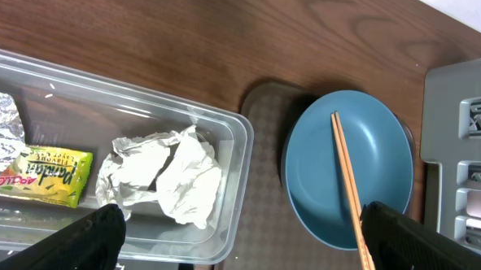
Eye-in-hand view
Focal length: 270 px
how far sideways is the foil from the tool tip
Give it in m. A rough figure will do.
left: 0.23
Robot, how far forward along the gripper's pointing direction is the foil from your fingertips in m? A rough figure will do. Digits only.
0.15
